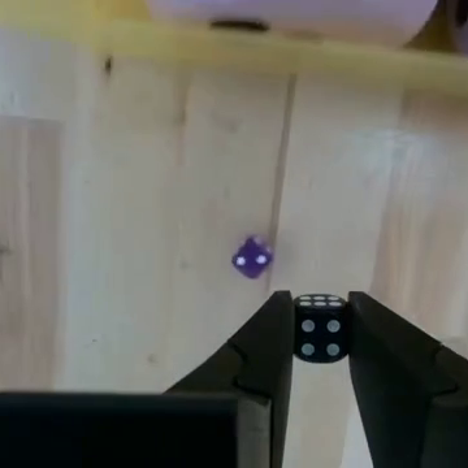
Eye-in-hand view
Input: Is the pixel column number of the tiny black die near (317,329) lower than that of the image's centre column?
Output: No.
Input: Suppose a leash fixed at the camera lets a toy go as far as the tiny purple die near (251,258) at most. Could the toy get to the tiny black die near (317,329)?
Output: Yes.
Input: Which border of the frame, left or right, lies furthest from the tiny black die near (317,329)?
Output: Left.
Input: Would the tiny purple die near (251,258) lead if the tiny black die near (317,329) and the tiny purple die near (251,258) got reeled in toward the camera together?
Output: No.
